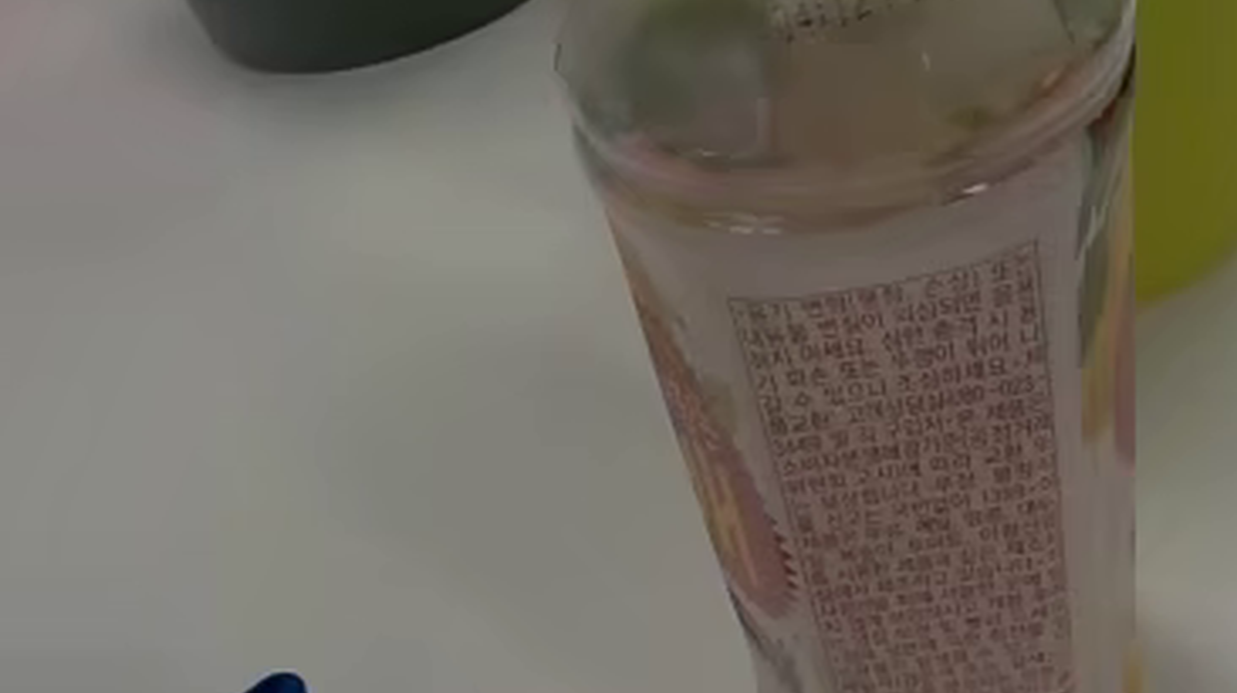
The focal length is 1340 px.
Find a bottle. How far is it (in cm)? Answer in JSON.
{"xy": [853, 99], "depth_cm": 12.7}
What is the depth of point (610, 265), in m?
0.37
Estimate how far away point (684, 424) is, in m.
0.17
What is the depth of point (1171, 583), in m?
0.26
